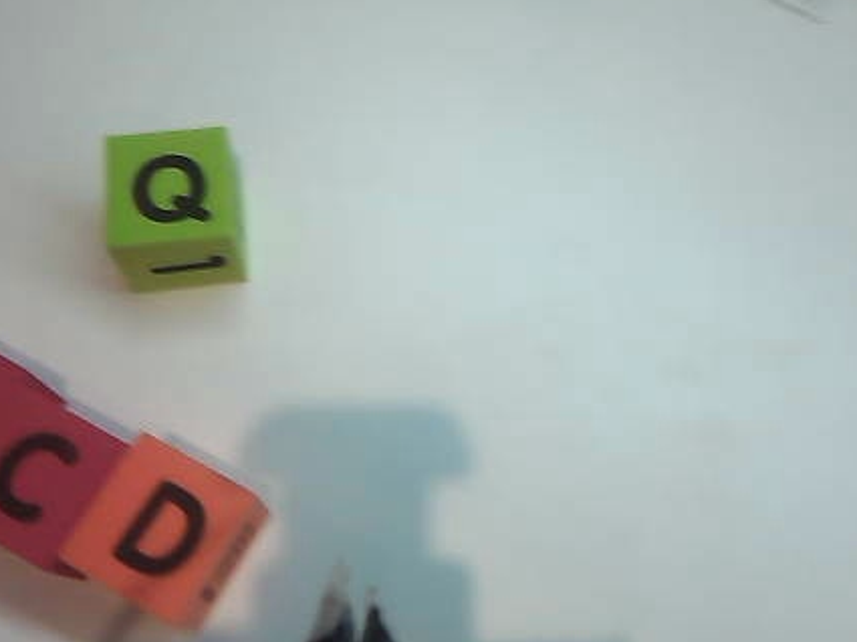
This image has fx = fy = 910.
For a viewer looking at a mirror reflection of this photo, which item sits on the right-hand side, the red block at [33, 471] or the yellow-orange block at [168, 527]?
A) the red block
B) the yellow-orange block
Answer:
A) the red block
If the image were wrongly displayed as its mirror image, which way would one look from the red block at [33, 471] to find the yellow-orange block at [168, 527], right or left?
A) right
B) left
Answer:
B) left
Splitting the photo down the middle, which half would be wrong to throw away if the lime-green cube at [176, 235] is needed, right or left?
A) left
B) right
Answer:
A) left
